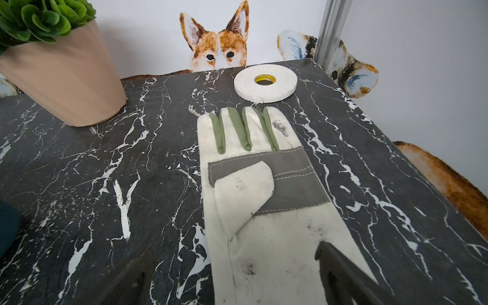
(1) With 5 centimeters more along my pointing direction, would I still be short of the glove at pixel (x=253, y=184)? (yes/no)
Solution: yes
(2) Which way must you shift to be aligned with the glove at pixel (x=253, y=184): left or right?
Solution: right
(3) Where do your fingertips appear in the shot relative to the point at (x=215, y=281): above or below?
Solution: above
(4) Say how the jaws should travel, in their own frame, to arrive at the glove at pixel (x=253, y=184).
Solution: right 1.7 centimeters, down 2.6 centimeters and forward 9.5 centimeters
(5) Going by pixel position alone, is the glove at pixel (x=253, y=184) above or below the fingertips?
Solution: above
